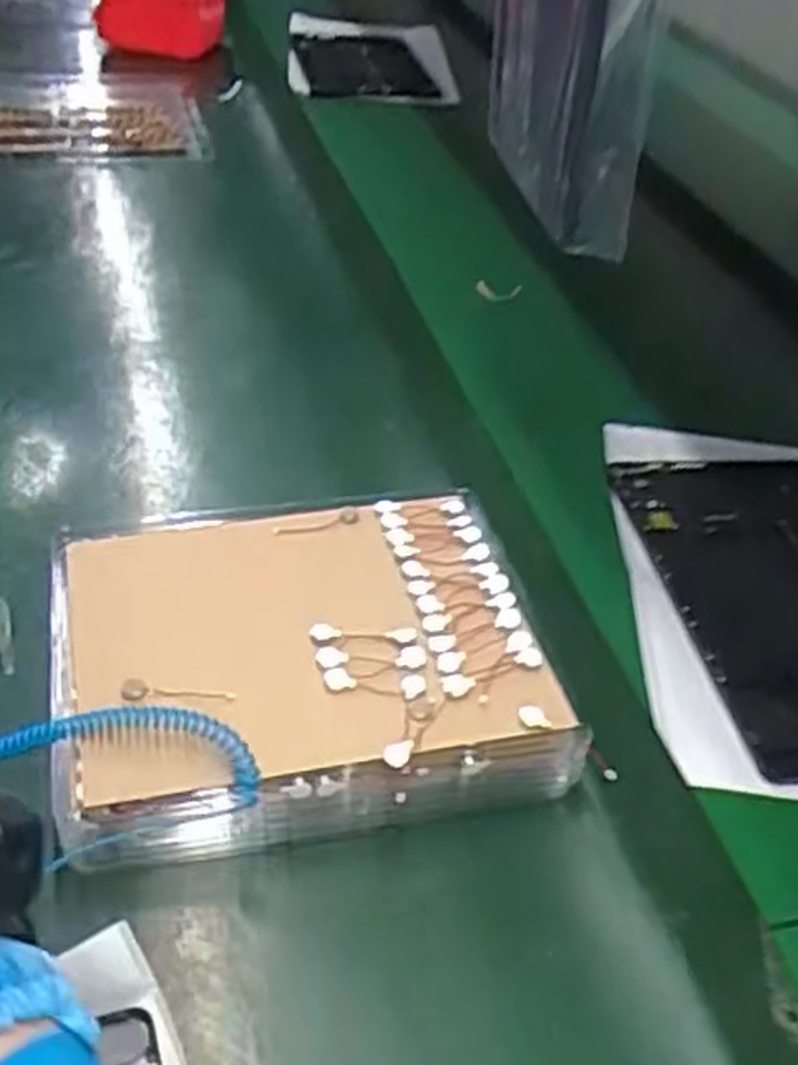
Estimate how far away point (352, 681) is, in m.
0.448
